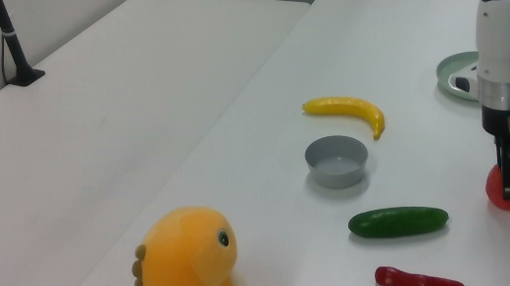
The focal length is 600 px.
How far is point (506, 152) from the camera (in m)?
0.929
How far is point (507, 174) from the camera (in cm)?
91.4
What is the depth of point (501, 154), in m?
0.949
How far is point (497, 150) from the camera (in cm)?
94.7
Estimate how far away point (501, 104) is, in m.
0.876
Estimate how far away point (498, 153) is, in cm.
94.6
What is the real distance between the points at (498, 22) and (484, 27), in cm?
2.3
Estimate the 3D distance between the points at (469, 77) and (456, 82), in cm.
3.6
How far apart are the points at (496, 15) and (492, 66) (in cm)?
8.0
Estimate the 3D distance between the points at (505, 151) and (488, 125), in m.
0.047
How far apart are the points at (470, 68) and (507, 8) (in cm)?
16.1
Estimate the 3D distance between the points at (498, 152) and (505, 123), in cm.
6.3
